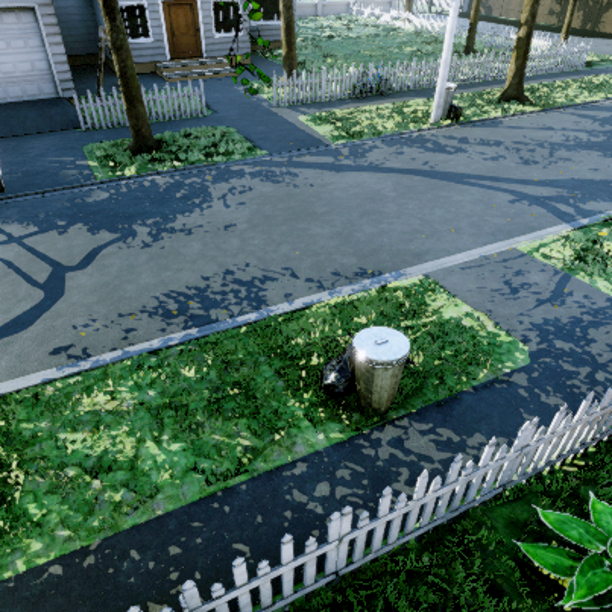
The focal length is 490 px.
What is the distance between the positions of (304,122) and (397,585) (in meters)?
15.1

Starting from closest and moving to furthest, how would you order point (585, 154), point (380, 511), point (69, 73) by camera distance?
1. point (380, 511)
2. point (585, 154)
3. point (69, 73)

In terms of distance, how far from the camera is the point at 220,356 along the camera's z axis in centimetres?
701

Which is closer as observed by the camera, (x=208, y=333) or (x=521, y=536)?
(x=521, y=536)

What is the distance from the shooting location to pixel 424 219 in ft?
35.8

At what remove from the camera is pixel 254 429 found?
582 cm

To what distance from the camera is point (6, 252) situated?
9.49 metres

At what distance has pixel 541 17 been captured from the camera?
3826 cm

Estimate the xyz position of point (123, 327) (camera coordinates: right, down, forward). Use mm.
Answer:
(-2879, 365, 7625)

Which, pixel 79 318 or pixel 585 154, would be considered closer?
pixel 79 318

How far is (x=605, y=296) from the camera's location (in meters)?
8.28

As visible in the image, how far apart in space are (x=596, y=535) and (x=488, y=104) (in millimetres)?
17758

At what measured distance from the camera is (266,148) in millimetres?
14681

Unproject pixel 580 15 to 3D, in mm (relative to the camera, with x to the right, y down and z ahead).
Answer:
(18906, -19762, 35645)

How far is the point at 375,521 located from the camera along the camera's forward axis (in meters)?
3.91

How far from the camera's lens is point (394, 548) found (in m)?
4.46

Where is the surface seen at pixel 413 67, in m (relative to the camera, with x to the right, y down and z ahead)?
(4.17, -9.16, 19.86)

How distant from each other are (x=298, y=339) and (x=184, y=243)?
3.89 m

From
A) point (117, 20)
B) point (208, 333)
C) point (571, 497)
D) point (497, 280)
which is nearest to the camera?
point (571, 497)

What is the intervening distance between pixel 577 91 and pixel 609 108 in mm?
2189

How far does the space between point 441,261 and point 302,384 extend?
4.39 metres

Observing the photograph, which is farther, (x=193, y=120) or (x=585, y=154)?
(x=193, y=120)

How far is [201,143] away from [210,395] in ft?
33.7
